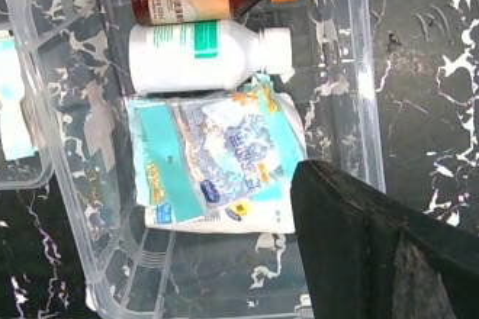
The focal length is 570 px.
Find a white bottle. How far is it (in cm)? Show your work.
Location: (214, 55)
Edges: (129, 60), (291, 51)
Apparent size = √((291 − 129)² + (60 − 51)²) = 162 px
Physical size ≈ 10.0 cm
Depth = focal length × physical size ÷ apparent size = 570 × 10.0 ÷ 162 = 35.2 cm
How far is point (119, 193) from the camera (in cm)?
37.8
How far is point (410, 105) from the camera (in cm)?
38.3
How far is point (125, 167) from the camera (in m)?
0.391
